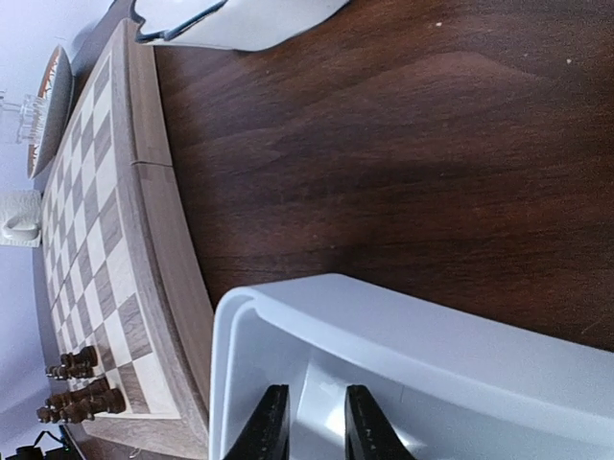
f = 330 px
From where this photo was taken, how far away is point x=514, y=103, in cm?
7.4 centimetres
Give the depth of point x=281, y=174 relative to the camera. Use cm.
11.9 centimetres
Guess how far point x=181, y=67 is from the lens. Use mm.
165 millimetres
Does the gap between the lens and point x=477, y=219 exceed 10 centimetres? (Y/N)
N
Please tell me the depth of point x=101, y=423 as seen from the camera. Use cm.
20.1 centimetres
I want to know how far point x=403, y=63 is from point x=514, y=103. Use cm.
3.7 centimetres
